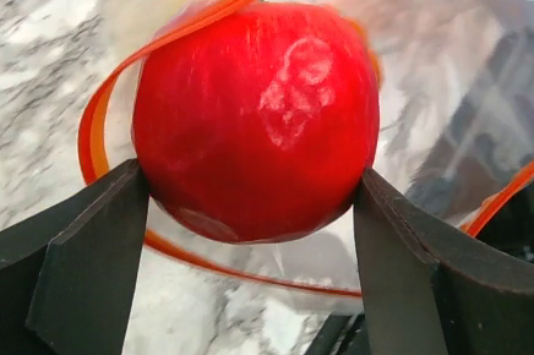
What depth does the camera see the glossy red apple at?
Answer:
11.8 centimeters
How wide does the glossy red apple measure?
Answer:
6.8 centimeters
